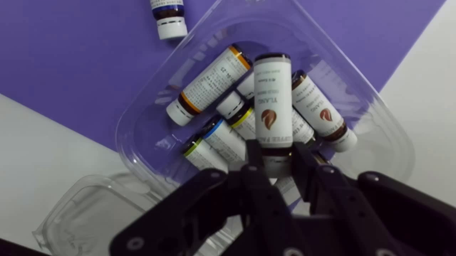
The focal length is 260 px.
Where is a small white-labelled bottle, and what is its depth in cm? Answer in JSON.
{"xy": [168, 11], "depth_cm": 18.9}
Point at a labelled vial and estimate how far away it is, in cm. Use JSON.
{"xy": [232, 64], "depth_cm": 19.7}
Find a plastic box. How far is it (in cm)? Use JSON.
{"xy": [268, 25], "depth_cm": 21.2}
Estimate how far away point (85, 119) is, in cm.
23.5
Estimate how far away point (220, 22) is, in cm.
21.1
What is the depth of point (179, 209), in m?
0.10
